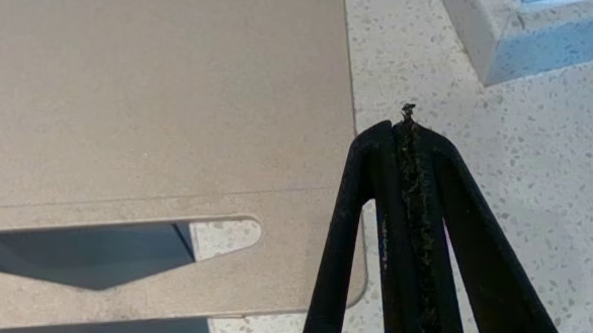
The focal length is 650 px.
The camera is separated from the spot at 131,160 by 328 millimeters.
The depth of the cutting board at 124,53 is 356 millimeters.
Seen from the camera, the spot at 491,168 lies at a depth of 314 millimeters.
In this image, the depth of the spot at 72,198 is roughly 322 millimeters.
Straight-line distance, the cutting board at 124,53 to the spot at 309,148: 116 millimeters.
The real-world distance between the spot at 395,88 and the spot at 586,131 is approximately 99 millimeters.
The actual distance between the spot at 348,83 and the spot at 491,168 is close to 84 millimeters.
